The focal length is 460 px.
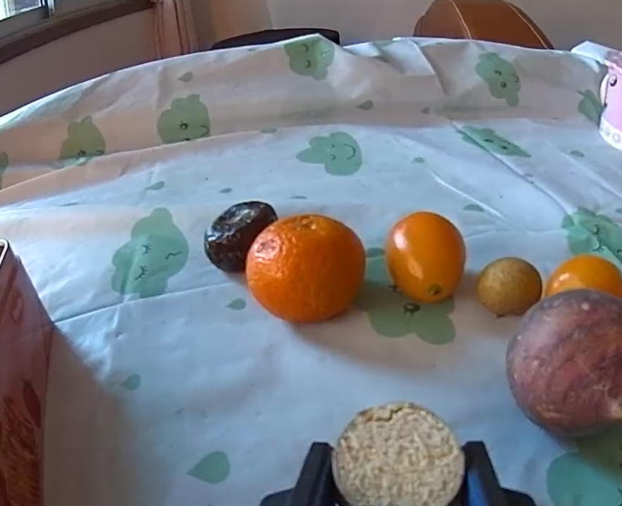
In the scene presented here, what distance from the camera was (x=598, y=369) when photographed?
0.337ft

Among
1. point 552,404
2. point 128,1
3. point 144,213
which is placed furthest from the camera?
point 128,1

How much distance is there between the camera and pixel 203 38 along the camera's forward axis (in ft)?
7.422

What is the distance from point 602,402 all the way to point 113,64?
2.134 metres

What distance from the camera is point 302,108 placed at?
367mm

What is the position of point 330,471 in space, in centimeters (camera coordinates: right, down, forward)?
(0.3, 5.2, 9.9)

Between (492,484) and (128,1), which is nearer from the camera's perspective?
(492,484)

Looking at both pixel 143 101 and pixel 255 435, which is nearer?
pixel 255 435

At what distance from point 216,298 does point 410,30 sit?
96.21 inches

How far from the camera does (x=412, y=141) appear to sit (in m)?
0.326

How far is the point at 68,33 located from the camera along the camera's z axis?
143.7 centimetres

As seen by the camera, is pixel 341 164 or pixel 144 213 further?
pixel 341 164

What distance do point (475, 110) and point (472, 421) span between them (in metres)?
0.323

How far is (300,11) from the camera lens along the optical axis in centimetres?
224.6

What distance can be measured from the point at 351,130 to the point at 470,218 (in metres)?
0.150

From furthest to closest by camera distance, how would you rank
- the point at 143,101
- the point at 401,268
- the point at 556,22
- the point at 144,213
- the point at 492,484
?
1. the point at 556,22
2. the point at 143,101
3. the point at 144,213
4. the point at 401,268
5. the point at 492,484

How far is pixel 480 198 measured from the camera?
257mm

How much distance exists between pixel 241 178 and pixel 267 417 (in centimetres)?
18.6

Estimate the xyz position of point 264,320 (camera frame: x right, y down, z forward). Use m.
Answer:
(-0.019, 0.027, 0.182)

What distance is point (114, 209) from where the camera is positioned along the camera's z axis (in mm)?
273

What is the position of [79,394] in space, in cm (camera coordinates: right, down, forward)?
(-9.5, 5.0, 15.8)

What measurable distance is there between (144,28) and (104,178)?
6.808ft

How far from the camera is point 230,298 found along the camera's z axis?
0.640ft
